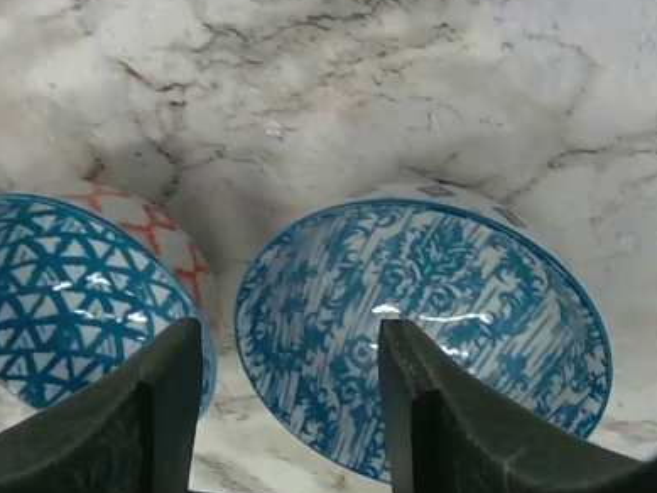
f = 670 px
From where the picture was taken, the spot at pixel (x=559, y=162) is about 221 mm away.
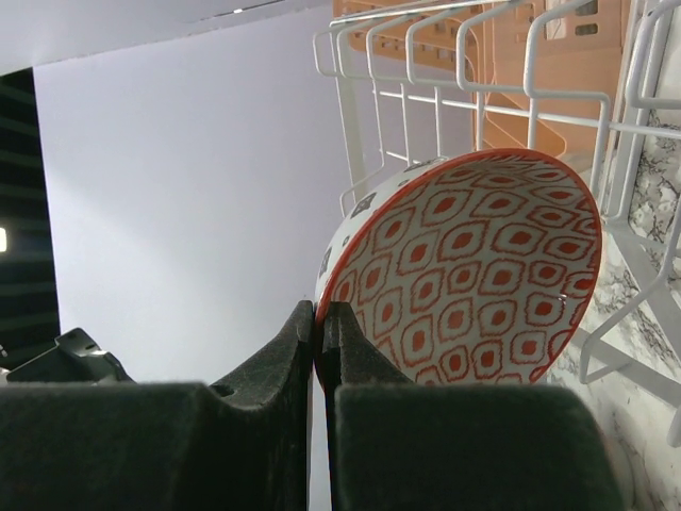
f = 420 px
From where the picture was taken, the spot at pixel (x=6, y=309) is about 2040 mm away.
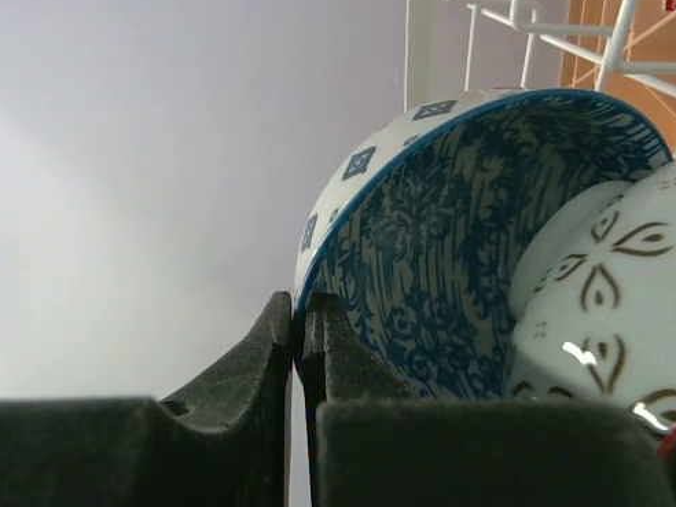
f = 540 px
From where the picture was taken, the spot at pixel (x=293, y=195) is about 625 mm away.
